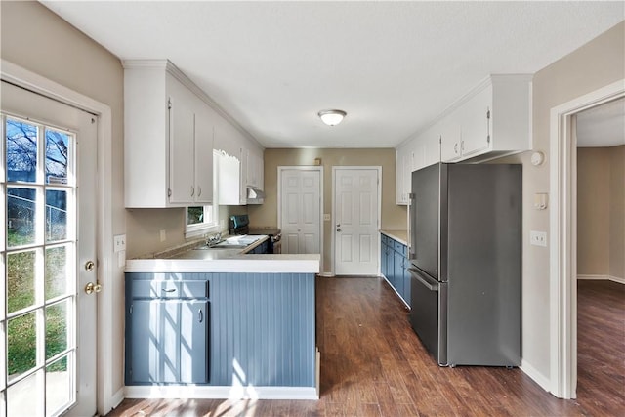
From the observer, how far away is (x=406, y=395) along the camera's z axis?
2.11 meters

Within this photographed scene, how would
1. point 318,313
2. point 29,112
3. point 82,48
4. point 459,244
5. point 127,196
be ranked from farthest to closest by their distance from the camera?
1. point 318,313
2. point 459,244
3. point 127,196
4. point 82,48
5. point 29,112

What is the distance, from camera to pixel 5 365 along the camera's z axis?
1.37m

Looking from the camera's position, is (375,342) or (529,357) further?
(375,342)

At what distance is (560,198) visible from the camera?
2.06m

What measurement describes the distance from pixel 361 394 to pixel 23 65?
9.00ft

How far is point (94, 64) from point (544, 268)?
339cm

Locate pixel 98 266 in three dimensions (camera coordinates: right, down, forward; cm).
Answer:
(-137, 37, 189)

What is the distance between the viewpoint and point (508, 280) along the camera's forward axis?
7.99 feet

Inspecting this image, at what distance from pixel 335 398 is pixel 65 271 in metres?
1.90

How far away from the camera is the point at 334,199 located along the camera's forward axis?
538 cm

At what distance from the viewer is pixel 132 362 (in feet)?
6.82

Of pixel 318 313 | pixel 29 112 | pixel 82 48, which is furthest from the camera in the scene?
pixel 318 313

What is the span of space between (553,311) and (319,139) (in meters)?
3.46

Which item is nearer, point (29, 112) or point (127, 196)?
point (29, 112)

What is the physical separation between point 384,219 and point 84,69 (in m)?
4.61

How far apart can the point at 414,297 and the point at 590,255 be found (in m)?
4.27

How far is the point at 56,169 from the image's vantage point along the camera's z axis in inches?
63.6

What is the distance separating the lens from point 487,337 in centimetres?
244

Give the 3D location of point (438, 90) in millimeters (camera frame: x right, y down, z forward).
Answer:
(1106, -1033, 2578)

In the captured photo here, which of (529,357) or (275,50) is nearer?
(275,50)

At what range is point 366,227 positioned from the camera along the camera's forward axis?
5.38 meters

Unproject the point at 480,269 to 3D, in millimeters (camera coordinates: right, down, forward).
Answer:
(1397, 502, 2445)
